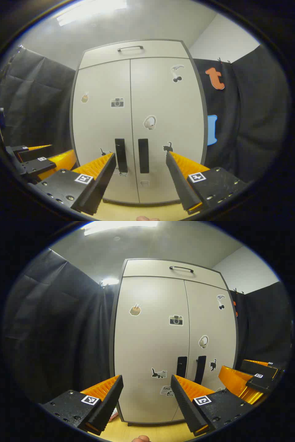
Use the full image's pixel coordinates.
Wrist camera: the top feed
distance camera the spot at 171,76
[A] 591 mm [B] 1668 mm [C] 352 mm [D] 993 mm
C
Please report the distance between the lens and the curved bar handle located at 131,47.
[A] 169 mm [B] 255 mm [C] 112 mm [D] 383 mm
D
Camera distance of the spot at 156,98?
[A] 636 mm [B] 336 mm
B
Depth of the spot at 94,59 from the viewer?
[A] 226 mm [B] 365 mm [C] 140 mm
B
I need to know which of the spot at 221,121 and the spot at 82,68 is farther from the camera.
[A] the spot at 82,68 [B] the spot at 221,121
B
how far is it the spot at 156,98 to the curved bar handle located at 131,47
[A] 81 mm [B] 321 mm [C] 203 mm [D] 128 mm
B
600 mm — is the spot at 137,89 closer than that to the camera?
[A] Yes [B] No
A
